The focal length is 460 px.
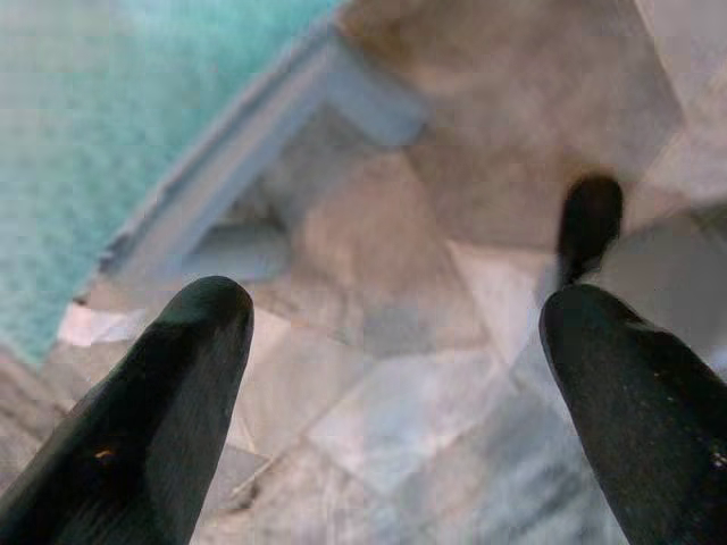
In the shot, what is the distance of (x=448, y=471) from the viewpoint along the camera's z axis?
710 mm

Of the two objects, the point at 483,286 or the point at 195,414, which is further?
the point at 483,286

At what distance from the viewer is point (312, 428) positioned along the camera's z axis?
30.33 inches

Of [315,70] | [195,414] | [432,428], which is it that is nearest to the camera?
[195,414]

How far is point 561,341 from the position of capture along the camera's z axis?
9.6 cm

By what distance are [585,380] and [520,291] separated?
58.3 centimetres

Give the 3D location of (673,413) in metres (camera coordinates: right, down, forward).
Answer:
(0.041, 0.019, 0.062)

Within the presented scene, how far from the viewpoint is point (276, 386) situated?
0.782m

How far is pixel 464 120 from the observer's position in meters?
0.635

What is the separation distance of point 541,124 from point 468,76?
117 millimetres

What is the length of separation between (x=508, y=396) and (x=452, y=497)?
189mm

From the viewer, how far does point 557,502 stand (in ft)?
2.187

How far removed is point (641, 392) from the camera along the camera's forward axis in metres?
0.069

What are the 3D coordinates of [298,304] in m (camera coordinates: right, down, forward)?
(-0.114, 0.052, 0.746)

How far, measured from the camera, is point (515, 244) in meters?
0.639

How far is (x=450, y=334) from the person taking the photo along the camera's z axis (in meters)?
0.682

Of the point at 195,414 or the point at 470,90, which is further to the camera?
the point at 470,90

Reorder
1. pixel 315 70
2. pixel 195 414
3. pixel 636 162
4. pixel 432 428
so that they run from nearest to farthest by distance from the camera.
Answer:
pixel 195 414 < pixel 315 70 < pixel 636 162 < pixel 432 428

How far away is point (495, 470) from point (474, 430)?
0.219 feet

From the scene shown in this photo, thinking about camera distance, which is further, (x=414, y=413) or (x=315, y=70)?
(x=414, y=413)

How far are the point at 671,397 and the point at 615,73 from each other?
0.640m

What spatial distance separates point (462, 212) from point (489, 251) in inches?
2.58

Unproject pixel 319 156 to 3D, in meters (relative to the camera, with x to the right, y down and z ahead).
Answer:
(-0.074, -0.176, 0.697)
